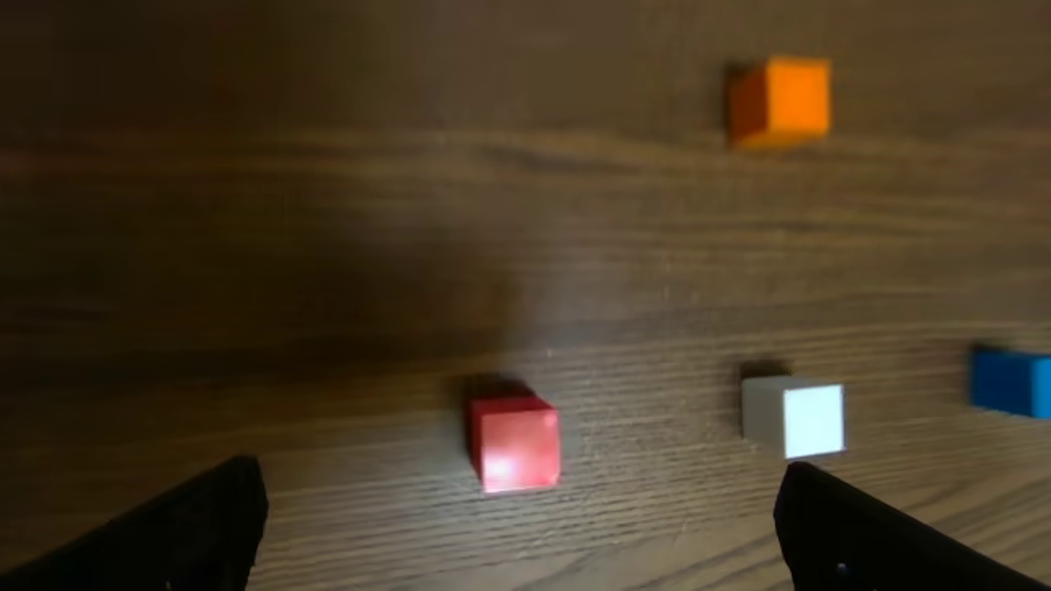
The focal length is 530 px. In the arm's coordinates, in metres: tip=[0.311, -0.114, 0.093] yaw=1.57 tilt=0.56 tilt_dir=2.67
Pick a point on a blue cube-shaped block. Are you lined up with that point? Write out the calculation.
Blue cube-shaped block: at (1009, 371)
Where the gripper would land: (455, 400)
Gap right in the image ≈ 0.242 m
Gap up in the image ≈ 0.010 m
Image right, in the arm's axes = (cos(yaw), sin(yaw)) = (cos(1.57), sin(1.57)) = (0.001, 1.000)
Image up, in the arm's axes = (-sin(yaw), cos(yaw)) = (-1.000, 0.001)
Move = gap right × image right + gap up × image up = 0.242 × (0.001, 1.000) + 0.010 × (-1.000, 0.001) = (-0.010, 0.242) m
New position = tip + move = (0.311, -0.114) + (-0.010, 0.242) = (0.301, 0.128) m
Length of the move = √((-0.010)² + 0.242²) = 0.242 m
Lined up (within 0.02 m)? 0.242 ≥ 0.02, so no
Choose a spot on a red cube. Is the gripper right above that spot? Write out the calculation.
Red cube: at (516, 452)
Where the gripper would land: (455, 400)
Gap right in the image ≈ 0.017 m
Gap up in the image ≈ -0.012 m
Image right, in the arm's axes = (cos(yaw), sin(yaw)) = (cos(1.57), sin(1.57)) = (0.001, 1.000)
Image up, in the arm's axes = (-sin(yaw), cos(yaw)) = (-1.000, 0.001)
Move = gap right × image right + gap up × image up = 0.017 × (0.001, 1.000) + (-0.012) × (-1.000, 0.001) = (0.012, 0.017) m
New position = tip + move = (0.311, -0.114) + (0.012, 0.017) = (0.323, -0.097) m
Length of the move = √(0.012² + 0.017²) = 0.021 m
Lined up (within 0.02 m)? 0.021 ≥ 0.02, so no
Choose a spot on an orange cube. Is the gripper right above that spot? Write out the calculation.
Orange cube: at (779, 92)
Where the gripper would land: (455, 400)
Gap right in the image ≈ 0.117 m
Gap up in the image ≈ 0.117 m
Image right, in the arm's axes = (cos(yaw), sin(yaw)) = (cos(1.57), sin(1.57)) = (0.001, 1.000)
Image up, in the arm's axes = (-sin(yaw), cos(yaw)) = (-1.000, 0.001)
Move = gap right × image right + gap up × image up = 0.117 × (0.001, 1.000) + 0.117 × (-1.000, 0.001) = (-0.117, 0.117) m
New position = tip + move = (0.311, -0.114) + (-0.117, 0.117) = (0.194, 0.003) m
Length of the move = √((-0.117)² + 0.117²) = 0.165 m
Lined up (within 0.02 m)? 0.165 ≥ 0.02, so no
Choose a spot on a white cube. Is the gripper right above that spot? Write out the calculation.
White cube: at (790, 404)
Where the gripper would land: (455, 400)
Gap right in the image ≈ 0.121 m
Gap up in the image ≈ 0.000 m
Image right, in the arm's axes = (cos(yaw), sin(yaw)) = (cos(1.57), sin(1.57)) = (0.001, 1.000)
Image up, in the arm's axes = (-sin(yaw), cos(yaw)) = (-1.000, 0.001)
Move = gap right × image right + gap up × image up = 0.121 × (0.001, 1.000) + 0.000 × (-1.000, 0.001) = (0.000, 0.121) m
New position = tip + move = (0.311, -0.114) + (0.000, 0.121) = (0.311, 0.007) m
Length of the move = √(0.000² + 0.121²) = 0.121 m
Lined up (within 0.02 m)? 0.121 ≥ 0.02, so no
